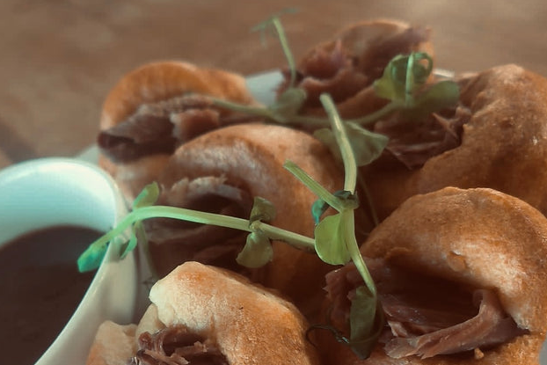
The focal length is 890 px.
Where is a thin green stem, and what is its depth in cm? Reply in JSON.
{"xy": [207, 220], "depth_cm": 22.1}
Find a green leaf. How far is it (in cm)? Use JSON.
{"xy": [362, 322], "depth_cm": 20.5}
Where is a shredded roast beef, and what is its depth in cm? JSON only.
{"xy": [425, 311], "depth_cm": 20.4}
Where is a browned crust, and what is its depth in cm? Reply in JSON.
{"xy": [470, 259], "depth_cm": 20.4}
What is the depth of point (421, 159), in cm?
24.3
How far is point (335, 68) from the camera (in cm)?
28.7
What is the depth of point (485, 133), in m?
0.234
